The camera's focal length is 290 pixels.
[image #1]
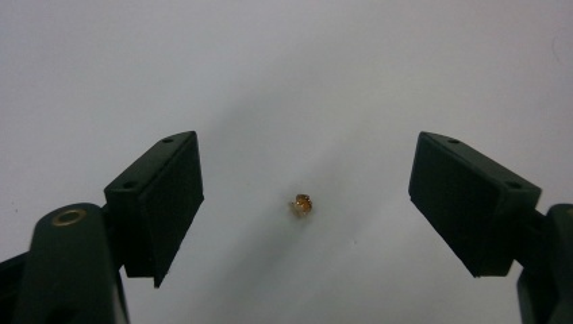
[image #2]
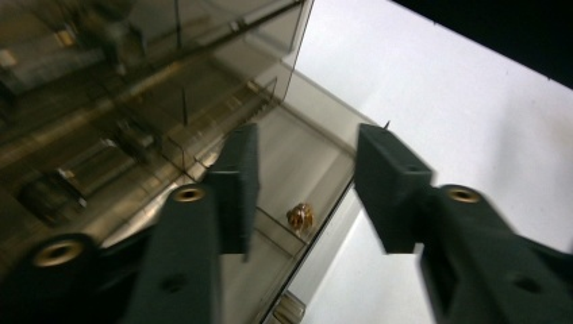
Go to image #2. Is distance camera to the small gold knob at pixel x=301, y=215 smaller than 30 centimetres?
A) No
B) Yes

B

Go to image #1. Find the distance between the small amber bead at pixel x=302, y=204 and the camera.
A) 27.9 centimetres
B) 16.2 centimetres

B

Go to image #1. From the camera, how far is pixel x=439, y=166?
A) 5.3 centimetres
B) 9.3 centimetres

B

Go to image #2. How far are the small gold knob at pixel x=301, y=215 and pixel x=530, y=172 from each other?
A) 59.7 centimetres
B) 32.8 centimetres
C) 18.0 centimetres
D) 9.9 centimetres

C

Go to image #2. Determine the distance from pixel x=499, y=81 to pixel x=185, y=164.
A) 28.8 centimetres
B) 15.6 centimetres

A

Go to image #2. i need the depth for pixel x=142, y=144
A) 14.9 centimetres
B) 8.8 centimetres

B

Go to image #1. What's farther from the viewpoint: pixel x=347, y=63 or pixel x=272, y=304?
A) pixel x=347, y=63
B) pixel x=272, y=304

A

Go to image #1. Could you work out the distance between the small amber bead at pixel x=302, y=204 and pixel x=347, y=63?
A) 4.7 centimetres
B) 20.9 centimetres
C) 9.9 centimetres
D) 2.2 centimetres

C

